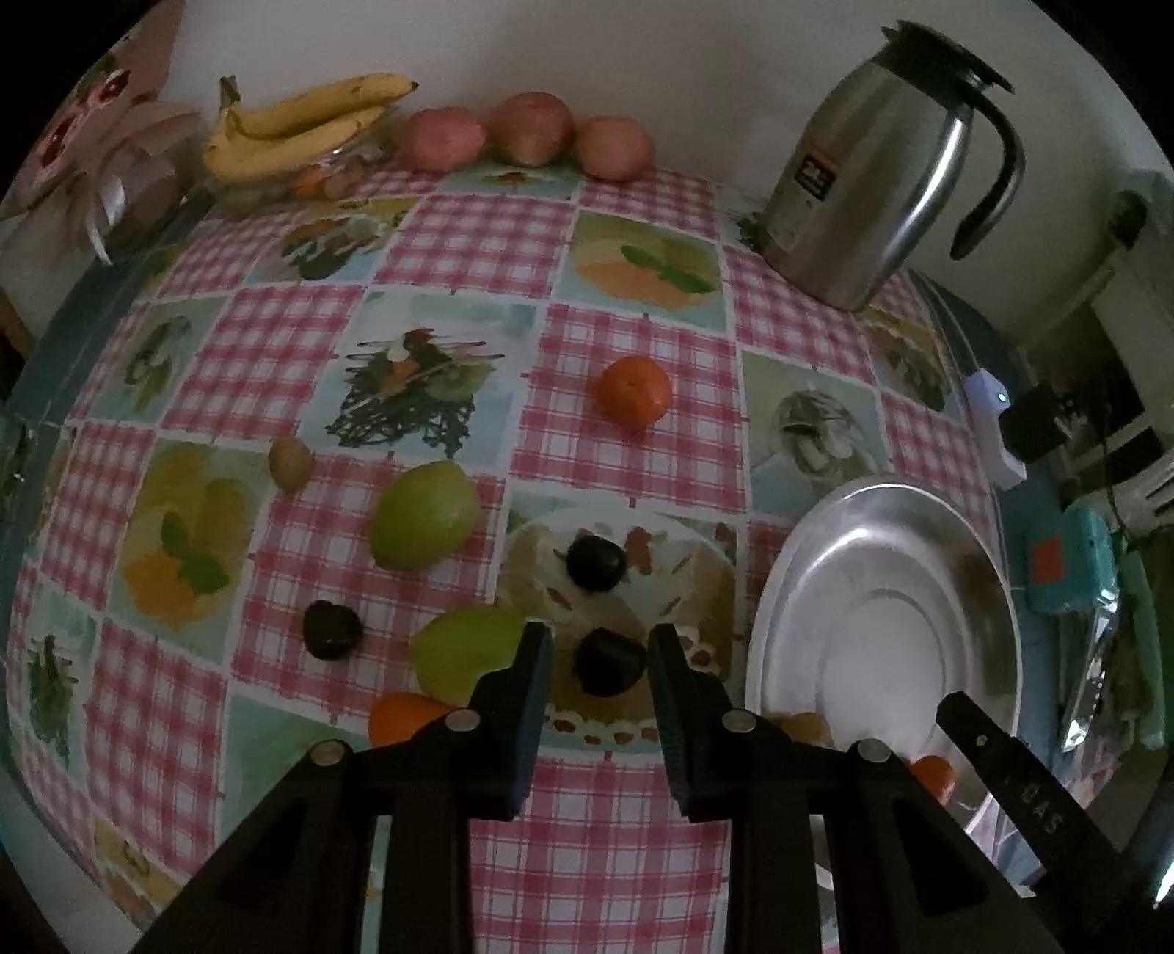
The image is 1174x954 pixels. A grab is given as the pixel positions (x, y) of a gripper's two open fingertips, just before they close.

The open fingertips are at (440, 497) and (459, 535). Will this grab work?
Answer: No

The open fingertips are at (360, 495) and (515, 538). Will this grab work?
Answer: Yes

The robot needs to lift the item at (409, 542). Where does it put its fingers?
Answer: [[393, 467], [473, 594]]

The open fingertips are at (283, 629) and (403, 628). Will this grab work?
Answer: Yes

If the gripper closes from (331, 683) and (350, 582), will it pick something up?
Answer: Yes

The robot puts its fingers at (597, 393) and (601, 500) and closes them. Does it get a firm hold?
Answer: No

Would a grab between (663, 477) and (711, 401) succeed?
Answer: No

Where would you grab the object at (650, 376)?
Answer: [[577, 383], [682, 426]]

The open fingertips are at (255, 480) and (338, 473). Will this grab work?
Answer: Yes

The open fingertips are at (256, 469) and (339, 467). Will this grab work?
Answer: Yes

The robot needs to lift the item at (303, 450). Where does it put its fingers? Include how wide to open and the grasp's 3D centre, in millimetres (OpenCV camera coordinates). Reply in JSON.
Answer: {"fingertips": [[266, 504], [326, 436]], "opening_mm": 47, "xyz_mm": [-151, -23, 191]}

